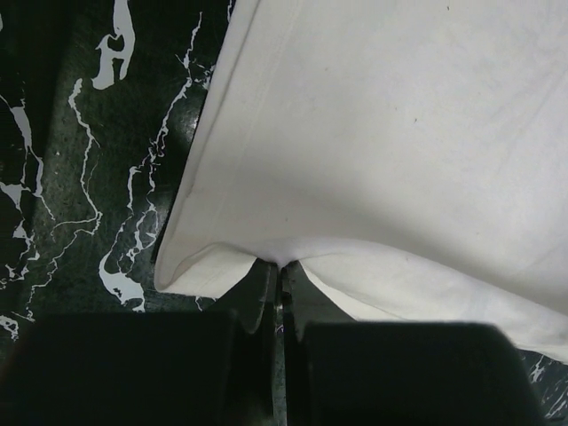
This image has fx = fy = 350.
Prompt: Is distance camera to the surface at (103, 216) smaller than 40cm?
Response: yes

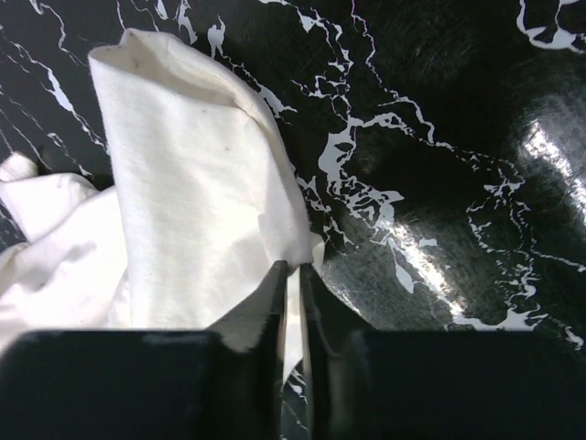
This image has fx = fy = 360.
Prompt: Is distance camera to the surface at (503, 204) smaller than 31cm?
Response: yes

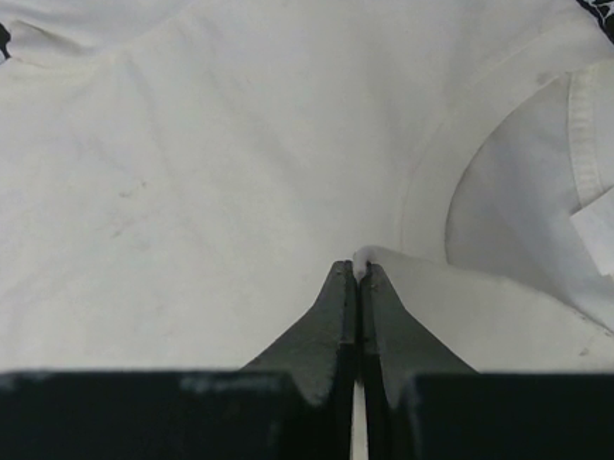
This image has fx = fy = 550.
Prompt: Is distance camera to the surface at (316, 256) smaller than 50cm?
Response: yes

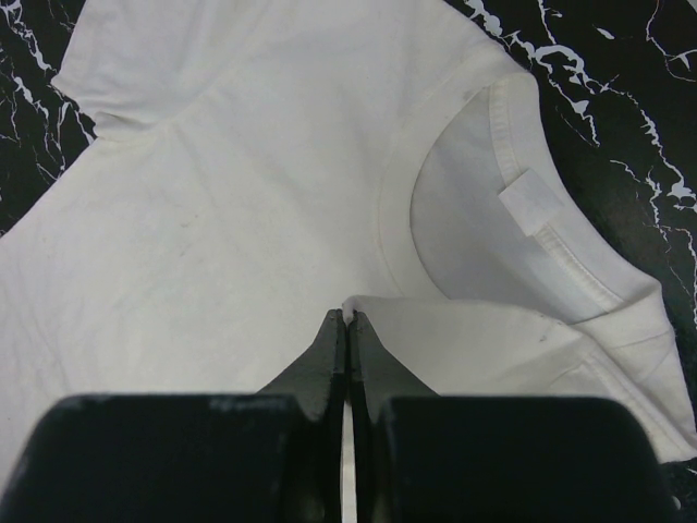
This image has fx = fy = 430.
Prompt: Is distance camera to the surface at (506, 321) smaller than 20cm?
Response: no

